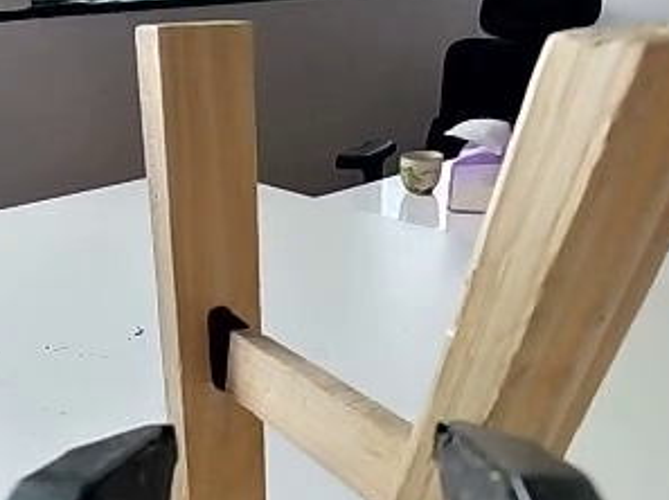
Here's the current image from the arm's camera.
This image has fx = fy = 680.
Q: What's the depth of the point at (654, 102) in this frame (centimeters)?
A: 11 centimeters
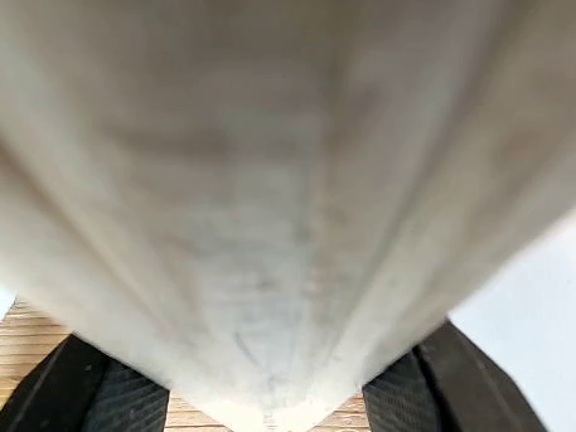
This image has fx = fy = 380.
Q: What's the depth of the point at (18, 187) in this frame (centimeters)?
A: 4 centimeters
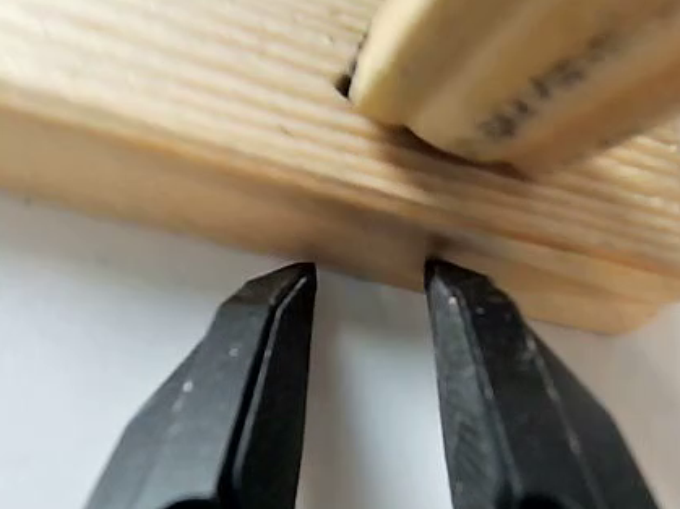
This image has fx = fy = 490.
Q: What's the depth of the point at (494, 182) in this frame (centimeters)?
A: 9 centimeters
